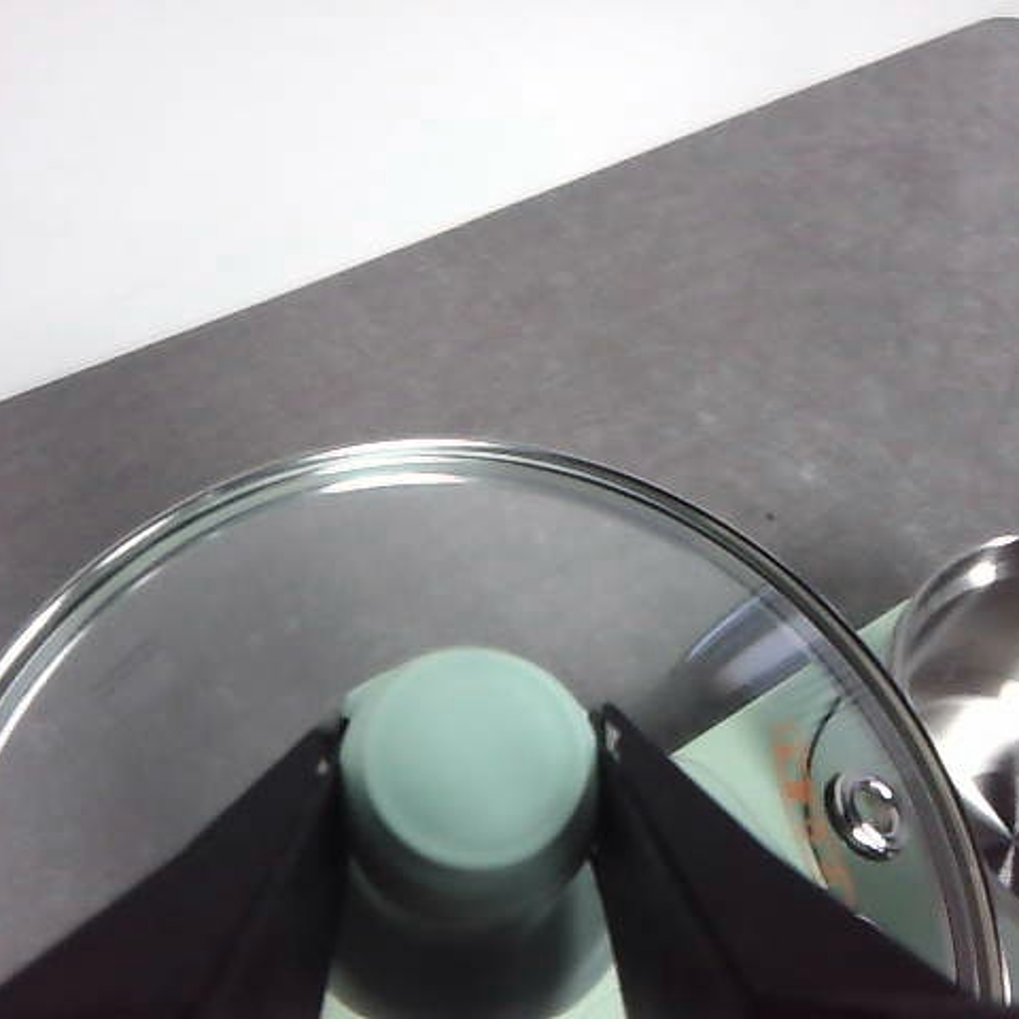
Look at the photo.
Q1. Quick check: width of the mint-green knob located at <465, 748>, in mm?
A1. ~27 millimeters

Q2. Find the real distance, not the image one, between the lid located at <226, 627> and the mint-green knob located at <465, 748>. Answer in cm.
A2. ~7.1 centimeters

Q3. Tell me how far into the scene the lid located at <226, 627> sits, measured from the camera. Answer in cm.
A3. ~16.5 centimeters

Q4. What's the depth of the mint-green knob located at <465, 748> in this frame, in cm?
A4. ~10.8 centimeters

